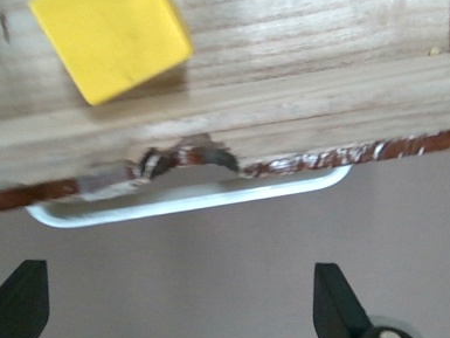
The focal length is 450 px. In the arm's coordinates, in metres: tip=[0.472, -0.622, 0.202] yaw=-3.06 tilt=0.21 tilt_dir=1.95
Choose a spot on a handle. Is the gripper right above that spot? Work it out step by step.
Handle: pixel (182, 198)
Going straight down, the gripper lands at: (180, 198)
Offset right in the picture ≈ 0.001 m
Offset up in the picture ≈ 0.000 m
Picture right, in the arm's axes = (cos(yaw), sin(yaw)) = (cos(-3.06), sin(-3.06)) = (-0.997, -0.082)
Picture up, in the arm's axes = (-sin(yaw), cos(yaw)) = (0.082, -0.997)
Move = offset right × picture right + offset up × picture up = 0.001 × (-0.997, -0.082) + 0.000 × (0.082, -0.997) = (-0.001, 0.000) m
Target = tip + move = (0.472, -0.622) + (-0.001, 0.000) = (0.471, -0.622) m
Length of the move = √((-0.001)² + 0.000²) = 0.001 m
Lined up (within 0.02 m)? 0.001 < 0.02, so yes
